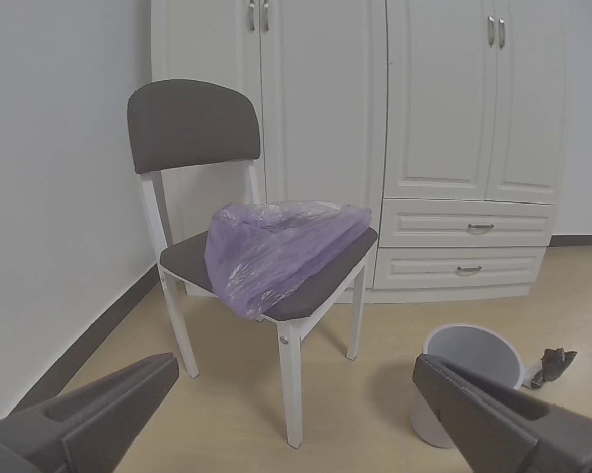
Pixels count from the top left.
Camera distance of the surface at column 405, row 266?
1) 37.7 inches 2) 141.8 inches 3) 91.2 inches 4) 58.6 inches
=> 1) 37.7 inches
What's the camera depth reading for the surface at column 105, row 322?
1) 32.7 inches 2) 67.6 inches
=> 1) 32.7 inches
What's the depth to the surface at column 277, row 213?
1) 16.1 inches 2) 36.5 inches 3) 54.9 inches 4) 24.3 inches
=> 4) 24.3 inches
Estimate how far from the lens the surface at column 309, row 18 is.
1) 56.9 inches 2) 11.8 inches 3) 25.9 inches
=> 3) 25.9 inches
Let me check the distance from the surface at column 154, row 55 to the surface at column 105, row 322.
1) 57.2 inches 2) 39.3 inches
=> 2) 39.3 inches
